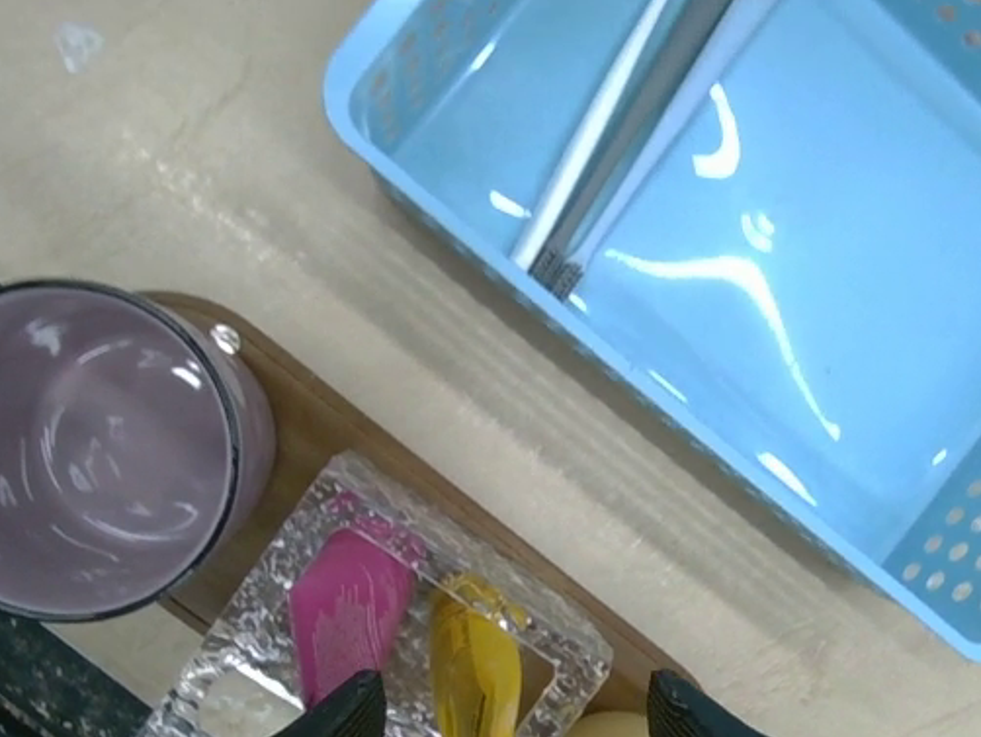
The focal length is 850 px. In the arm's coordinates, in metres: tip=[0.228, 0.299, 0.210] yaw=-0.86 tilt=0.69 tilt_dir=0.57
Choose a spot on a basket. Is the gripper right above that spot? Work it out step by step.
Basket: pixel (980, 204)
Where the gripper would land: (479, 578)
Offset right in the image ≈ 0.222 m
Offset up in the image ≈ 0.136 m
Image right, in the arm's axes = (cos(yaw), sin(yaw)) = (cos(-0.86), sin(-0.86)) = (0.652, -0.758)
Image up, in the arm's axes = (-sin(yaw), cos(yaw)) = (0.758, 0.652)
Move = offset right * image right + offset up * image up = 0.222 * (0.652, -0.758) + 0.136 * (0.758, 0.652) = (0.248, -0.080) m
New position = tip + move = (0.228, 0.299) + (0.248, -0.080) = (0.476, 0.219) m
Distance to move = sqrt(0.248^2 + (-0.080)^2) = 0.261 m
Lined up (within 0.02 m)? 0.261 >= 0.02, so no
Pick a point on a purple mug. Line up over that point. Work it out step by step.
Purple mug: pixel (75, 431)
Where the gripper would land: (479, 578)
Offset right in the image ≈ -0.133 m
Offset up in the image ≈ 0.042 m
Image right, in the arm's axes = (cos(yaw), sin(yaw)) = (cos(-0.86), sin(-0.86)) = (0.652, -0.758)
Image up, in the arm's axes = (-sin(yaw), cos(yaw)) = (0.758, 0.652)
Move = offset right * image right + offset up * image up = -0.133 * (0.652, -0.758) + 0.042 * (0.758, 0.652) = (-0.055, 0.128) m
New position = tip + move = (0.228, 0.299) + (-0.055, 0.128) = (0.173, 0.427) m
Distance to move = sqrt((-0.055)^2 + 0.128^2) = 0.139 m
Lined up before moving (within 0.02 m)? 0.139 >= 0.02, so no
